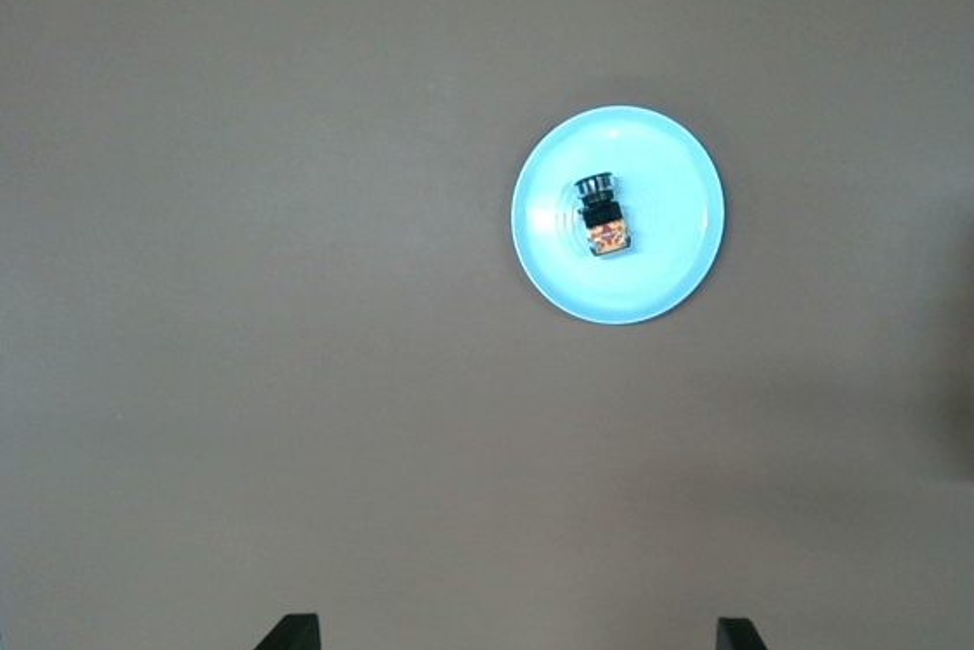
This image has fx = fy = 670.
Question: How far into the scene is the blue plate near (x=668, y=195), counting from the camera? No need to be exact.
Answer: 59 cm.

Question: Planning a pinch grasp: is the blue plate near (x=668, y=195) narrower than the 40 cm finger gap?
Answer: Yes.

